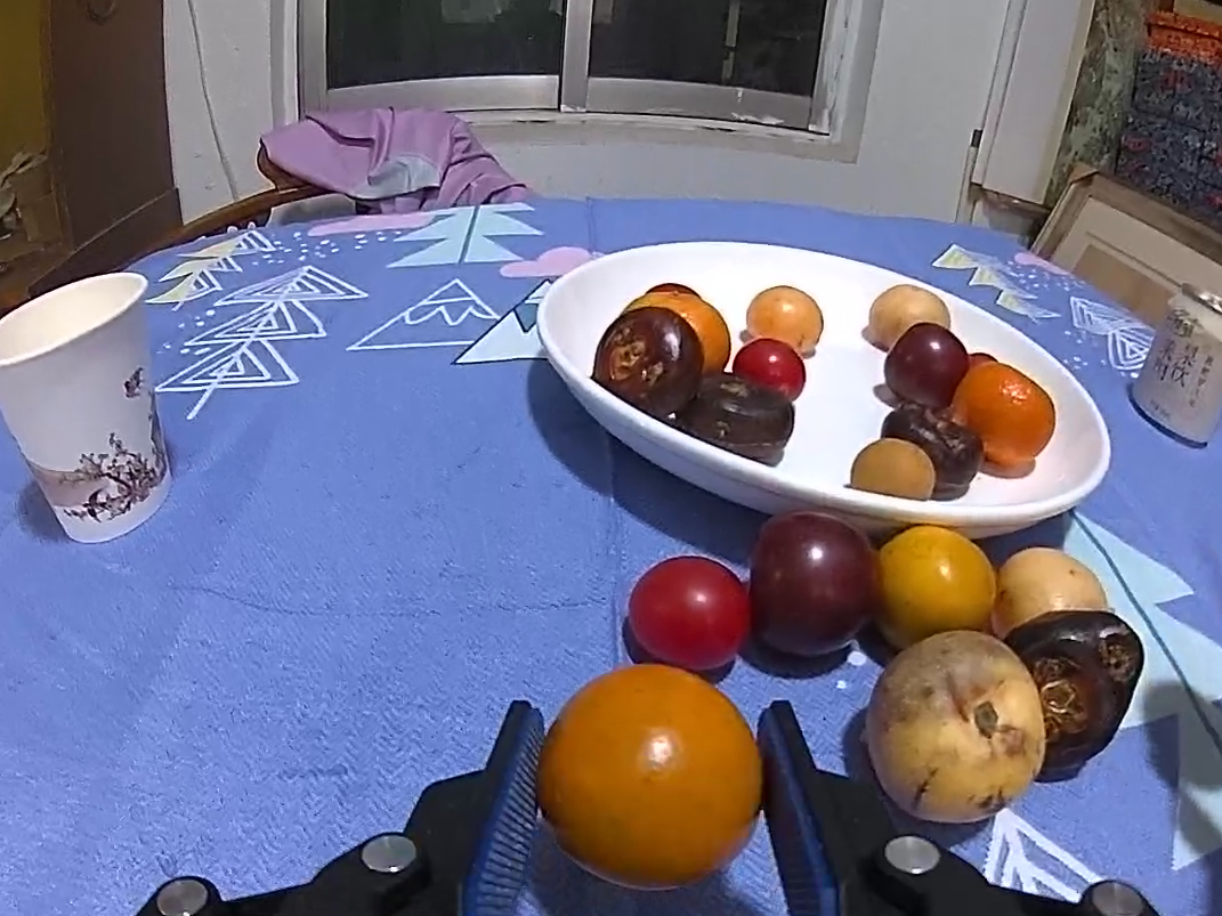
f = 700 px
Operator: Determine whether the round orange fruit at pixel 648,768 is narrower than 20 mm.
A. Yes
B. No
Robot: B. No
Operator: Give the depth of the round orange fruit at pixel 648,768 relative to the camera.
A. 99 mm
B. 163 mm
Robot: A. 99 mm
Operator: Please identify which of the white oval plate and the tan fruit at pixel 953,712 is nearest the camera.
A. the white oval plate
B. the tan fruit
Robot: B. the tan fruit
